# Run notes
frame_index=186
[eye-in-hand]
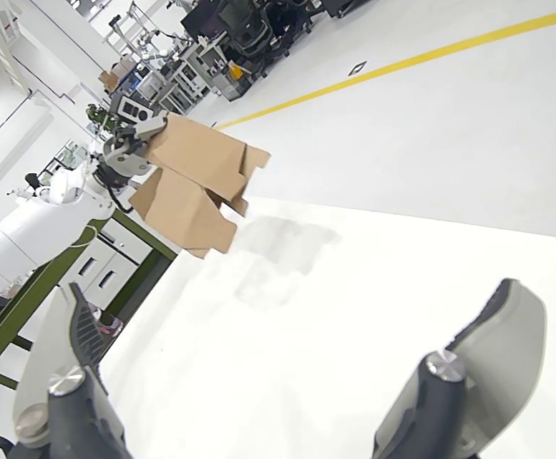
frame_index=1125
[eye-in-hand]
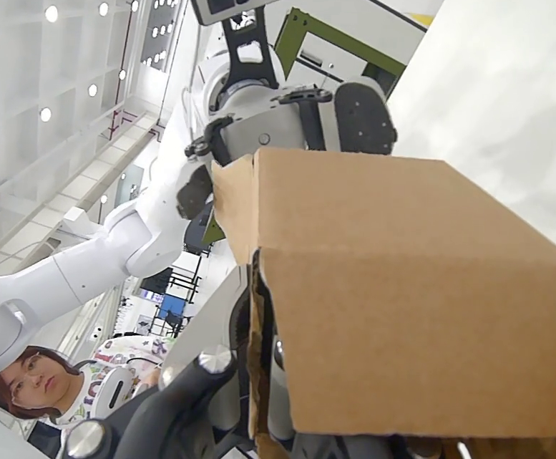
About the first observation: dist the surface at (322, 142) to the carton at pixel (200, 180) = 1.84 meters
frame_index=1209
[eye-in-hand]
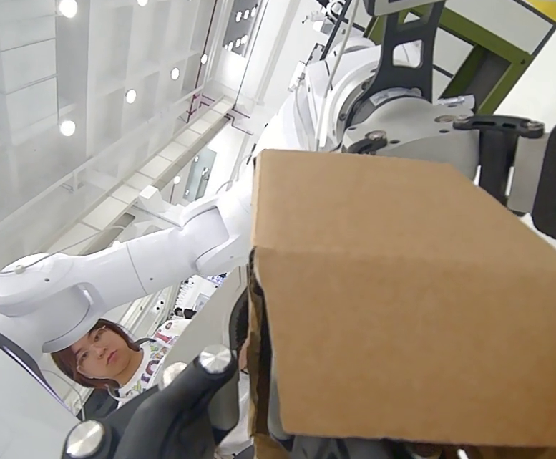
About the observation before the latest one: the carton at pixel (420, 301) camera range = 0.07 meters
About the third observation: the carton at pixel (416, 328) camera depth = 0.07 meters
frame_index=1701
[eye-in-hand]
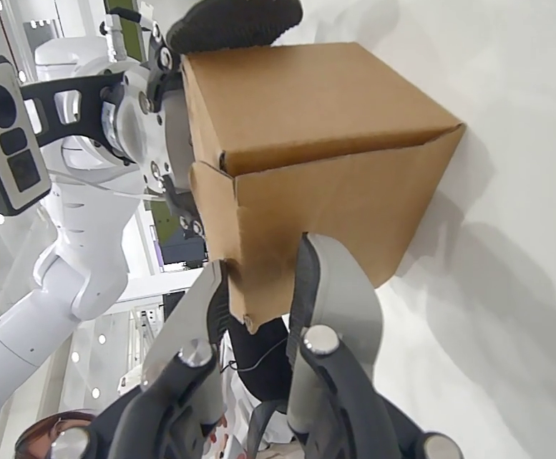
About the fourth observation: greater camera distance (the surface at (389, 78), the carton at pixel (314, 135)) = the surface at (389, 78)
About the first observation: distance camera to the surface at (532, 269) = 0.27 meters
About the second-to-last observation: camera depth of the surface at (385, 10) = 0.17 meters
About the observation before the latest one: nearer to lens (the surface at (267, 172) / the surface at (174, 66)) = the surface at (267, 172)
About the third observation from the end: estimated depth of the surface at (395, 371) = 0.06 meters
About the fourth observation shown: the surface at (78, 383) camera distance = 4.40 meters
